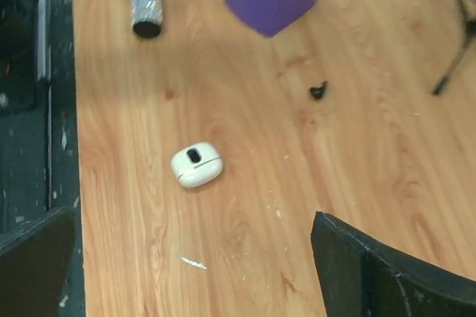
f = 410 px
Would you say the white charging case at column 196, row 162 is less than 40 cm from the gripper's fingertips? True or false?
true

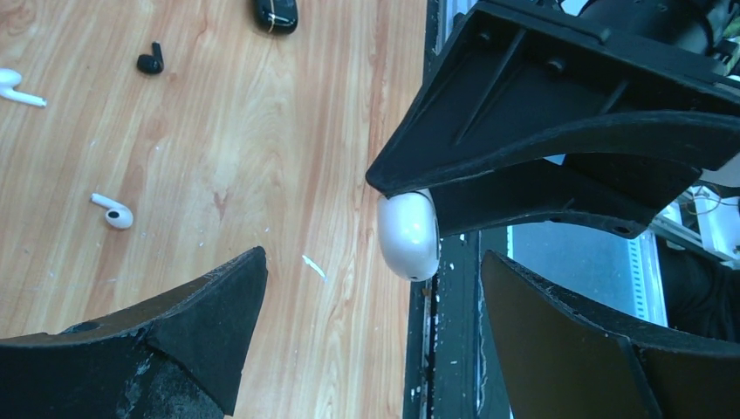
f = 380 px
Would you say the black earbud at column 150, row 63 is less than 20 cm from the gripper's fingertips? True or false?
false

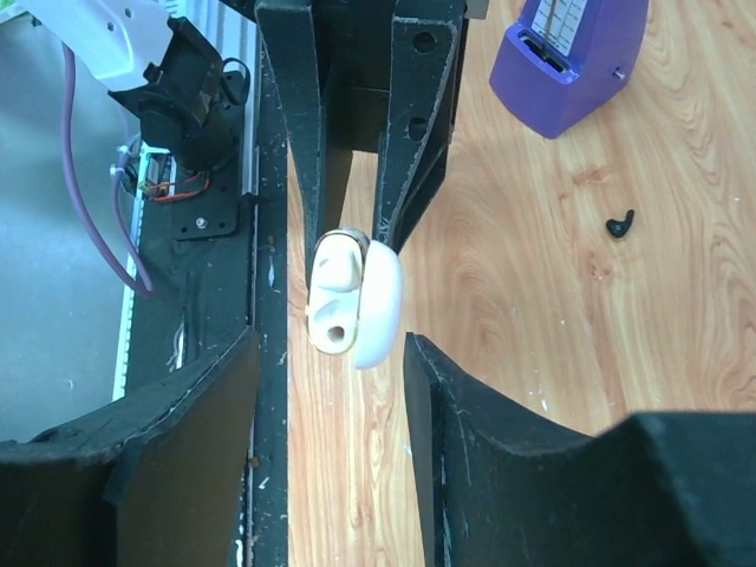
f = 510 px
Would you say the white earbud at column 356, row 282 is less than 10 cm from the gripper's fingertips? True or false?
true

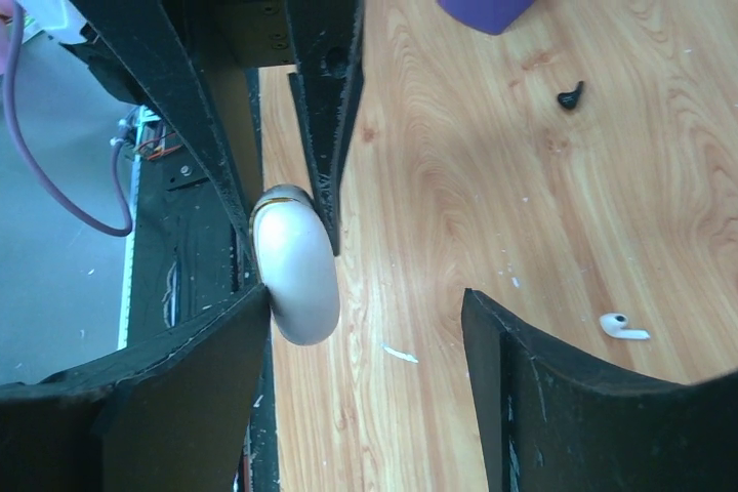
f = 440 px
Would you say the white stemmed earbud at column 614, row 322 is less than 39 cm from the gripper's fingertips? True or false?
true

